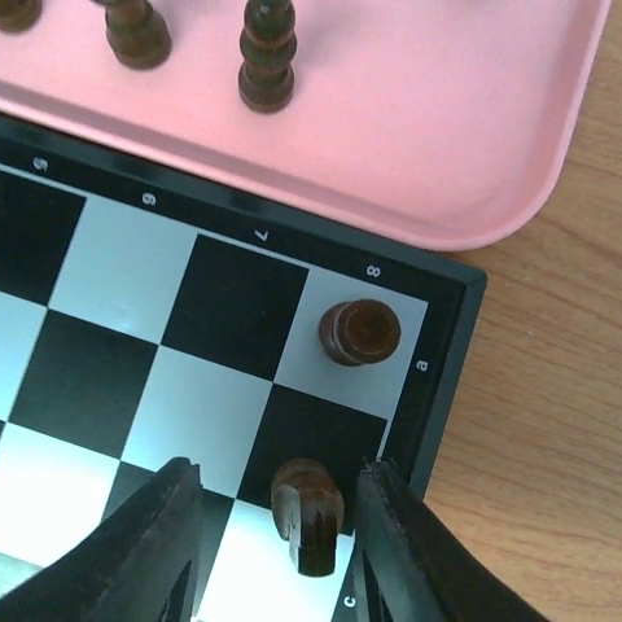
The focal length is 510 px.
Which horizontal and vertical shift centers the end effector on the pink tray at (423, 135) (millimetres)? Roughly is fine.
41 mm to the right, 53 mm up

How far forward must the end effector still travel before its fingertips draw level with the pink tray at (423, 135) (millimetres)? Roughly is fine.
91 mm

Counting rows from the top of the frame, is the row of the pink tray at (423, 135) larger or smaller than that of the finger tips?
smaller

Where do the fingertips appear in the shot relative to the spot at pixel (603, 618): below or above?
above

